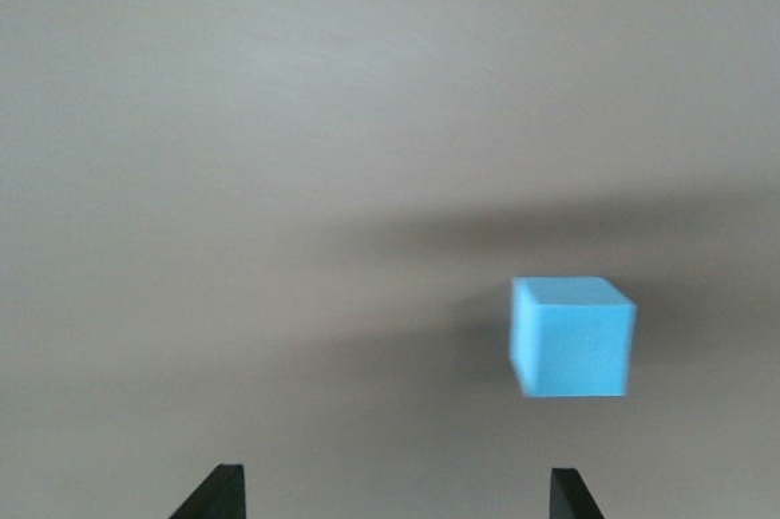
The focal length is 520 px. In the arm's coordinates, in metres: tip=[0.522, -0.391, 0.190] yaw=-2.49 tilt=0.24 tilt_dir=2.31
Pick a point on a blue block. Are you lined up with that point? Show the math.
Blue block: pixel (571, 323)
Going straight down, the gripper lands at: (409, 289)
Error right in the image ≈ 0.084 m
Error up in the image ≈ 0.005 m (measured parallel to the ground, though from here the point appears below the landing spot)
Image right, in the arm's axes = (cos(yaw), sin(yaw)) = (cos(-2.49), sin(-2.49)) = (-0.795, -0.606)
Image up, in the arm's axes = (-sin(yaw), cos(yaw)) = (0.606, -0.795)
Move = error right × image right + error up × image up = 0.084 × (-0.795, -0.606) + 0.005 × (0.606, -0.795) = (-0.064, -0.055) m
New position = tip + move = (0.522, -0.391) + (-0.064, -0.055) = (0.458, -0.446) m
Distance to move = √((-0.064)² + (-0.055)²) = 0.084 m
Lined up (within 0.02 m)? 0.084 ≥ 0.02, so no
